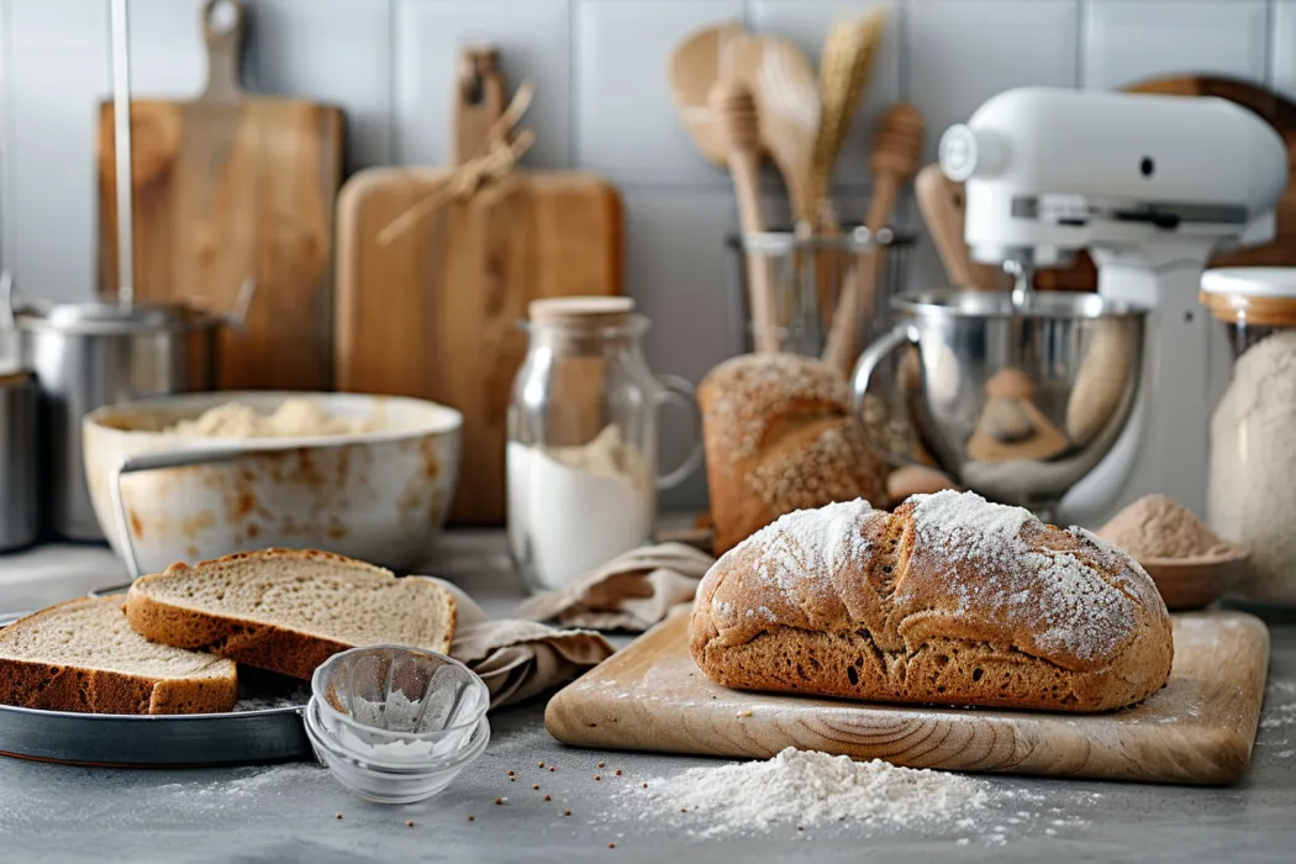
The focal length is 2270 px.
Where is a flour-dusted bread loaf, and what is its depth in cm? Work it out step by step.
Position in the image: (934, 607)
Edges: (697, 596), (1168, 623)
Size in pixels = √((1168 − 697)² + (623 − 596)²) = 472 px
Physical size ≈ 24.0 cm
Distance = focal length × physical size ÷ size in pixels = 2270 × 24.0 ÷ 472 = 115.4 cm
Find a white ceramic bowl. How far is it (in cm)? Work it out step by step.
Position in the image: (270, 479)
Edges: (87, 481), (458, 474)
Size in pixels = √((458 − 87)² + (481 − 474)²) = 371 px
Physical size ≈ 23.2 cm
Distance = focal length × physical size ÷ size in pixels = 2270 × 23.2 ÷ 371 = 142.0 cm
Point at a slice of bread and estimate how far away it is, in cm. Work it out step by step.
Position in the image: (289, 609)
Edges: (126, 604), (456, 611)
Size in pixels = √((456 − 126)² + (611 − 604)²) = 330 px
Physical size ≈ 17.8 cm
Distance = focal length × physical size ÷ size in pixels = 2270 × 17.8 ÷ 330 = 122.4 cm
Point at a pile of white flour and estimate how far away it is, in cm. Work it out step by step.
Position in the image: (809, 794)
Edges: (617, 794), (985, 791)
Size in pixels = √((985 − 617)² + (794 − 791)²) = 368 px
Physical size ≈ 17.7 cm
Distance = focal length × physical size ÷ size in pixels = 2270 × 17.7 ÷ 368 = 109.2 cm
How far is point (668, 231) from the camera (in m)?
1.73
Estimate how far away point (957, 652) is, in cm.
114.6
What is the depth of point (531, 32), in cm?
171.2
